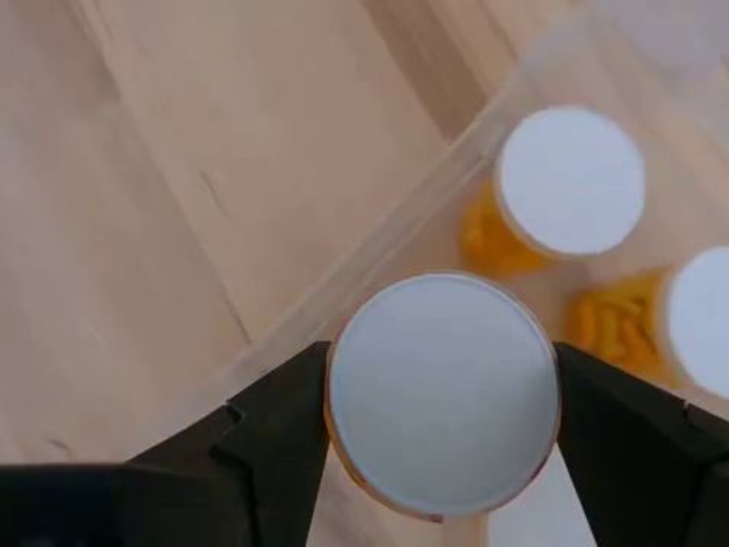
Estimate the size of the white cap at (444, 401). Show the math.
True size: about 4.3 cm
Edges: (444, 274), (444, 515)
Apparent size = 515 - 274 = 241 px
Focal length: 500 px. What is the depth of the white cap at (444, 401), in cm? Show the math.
Distance = focal length * true size / apparent size = 500 * 4.3 / 241 = 8.9 cm
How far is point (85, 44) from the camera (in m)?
0.204
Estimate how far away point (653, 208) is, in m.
0.225
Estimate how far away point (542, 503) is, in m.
0.200
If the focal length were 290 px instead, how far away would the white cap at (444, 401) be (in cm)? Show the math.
Distance = focal length * true size / apparent size = 290 * 4.3 / 241 = 5.2 cm
